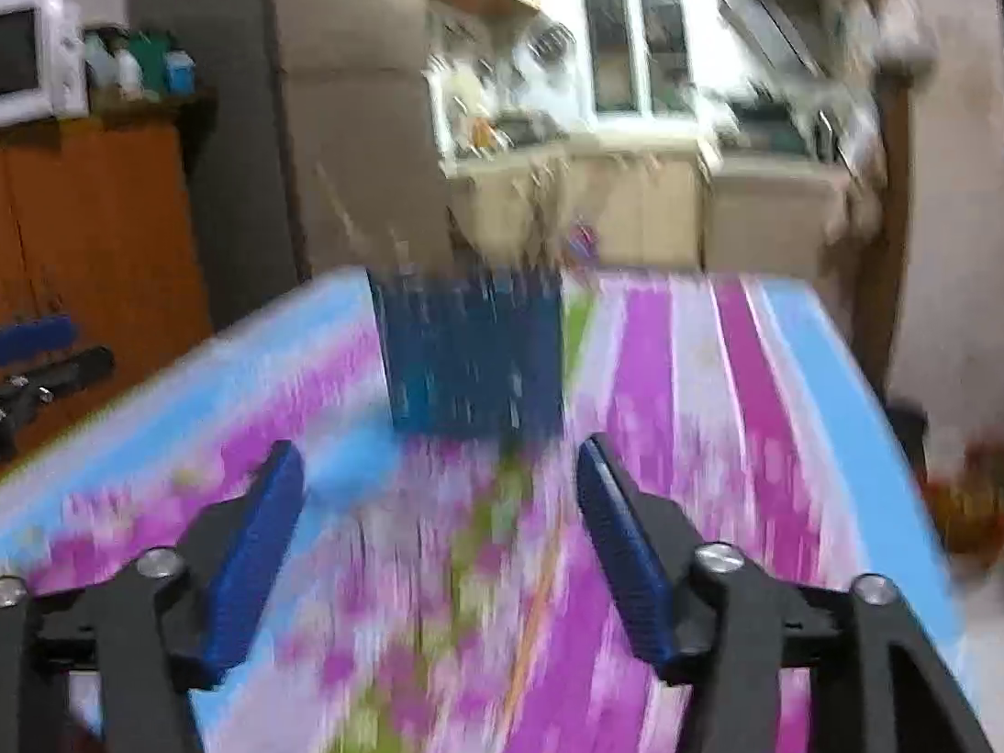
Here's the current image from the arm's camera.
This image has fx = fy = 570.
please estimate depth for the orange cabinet Approximately 77.5 centimeters.
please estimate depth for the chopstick Approximately 23.6 centimeters.
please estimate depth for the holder Approximately 40.1 centimeters.
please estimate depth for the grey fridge Approximately 99.9 centimeters.
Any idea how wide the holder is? Approximately 13.6 centimeters.
